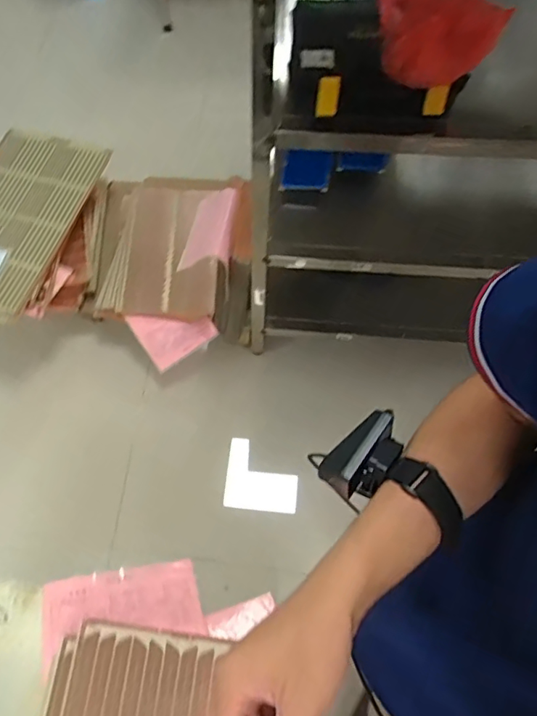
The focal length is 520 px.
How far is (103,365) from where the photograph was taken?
1700mm

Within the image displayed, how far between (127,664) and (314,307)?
111.6 cm

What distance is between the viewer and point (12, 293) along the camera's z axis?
4.648ft

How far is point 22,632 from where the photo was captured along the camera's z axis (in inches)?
26.97

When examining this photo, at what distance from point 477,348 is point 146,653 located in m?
0.521

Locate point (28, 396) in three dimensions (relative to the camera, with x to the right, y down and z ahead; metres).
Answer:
(-0.774, 0.127, 1.593)

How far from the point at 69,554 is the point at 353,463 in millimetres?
1534

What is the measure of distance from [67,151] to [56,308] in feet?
1.578

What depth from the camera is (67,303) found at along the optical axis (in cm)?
160.8

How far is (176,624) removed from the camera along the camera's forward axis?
66.7cm

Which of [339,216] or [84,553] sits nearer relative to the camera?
[339,216]

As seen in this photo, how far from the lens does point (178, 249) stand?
1656 millimetres

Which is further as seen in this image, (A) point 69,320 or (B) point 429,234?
(A) point 69,320

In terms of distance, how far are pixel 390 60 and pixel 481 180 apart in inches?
22.15

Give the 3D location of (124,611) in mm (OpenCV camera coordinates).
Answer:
(-201, 353, 690)

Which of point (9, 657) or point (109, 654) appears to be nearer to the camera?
point (109, 654)

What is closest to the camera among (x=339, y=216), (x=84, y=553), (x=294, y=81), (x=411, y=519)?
(x=411, y=519)

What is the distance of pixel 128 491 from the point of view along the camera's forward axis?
174.2 cm

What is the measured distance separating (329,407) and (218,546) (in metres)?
0.626

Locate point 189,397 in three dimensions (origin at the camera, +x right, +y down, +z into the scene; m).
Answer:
(-0.261, 0.132, 1.661)

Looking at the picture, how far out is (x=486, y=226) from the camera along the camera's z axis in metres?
1.401

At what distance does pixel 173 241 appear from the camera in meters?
1.676

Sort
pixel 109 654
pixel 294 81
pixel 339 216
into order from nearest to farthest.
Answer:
pixel 109 654 < pixel 294 81 < pixel 339 216
